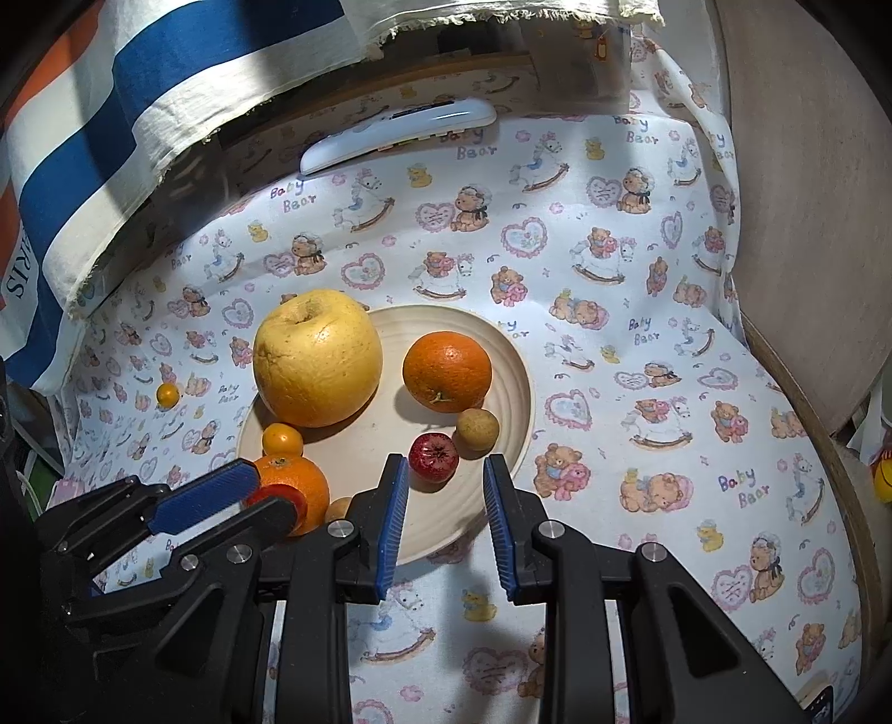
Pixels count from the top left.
Would it be a mistake to say the small dark red fruit seen at [432, 453] is bigger than the big yellow fruit seen at [317, 345]?
yes
Counting items across the picture from one side, which side, right or left, should you count from for the big yellow fruit seen at [317, 345] to be counted after the small brown round fruit seen at [478, 426]?
right
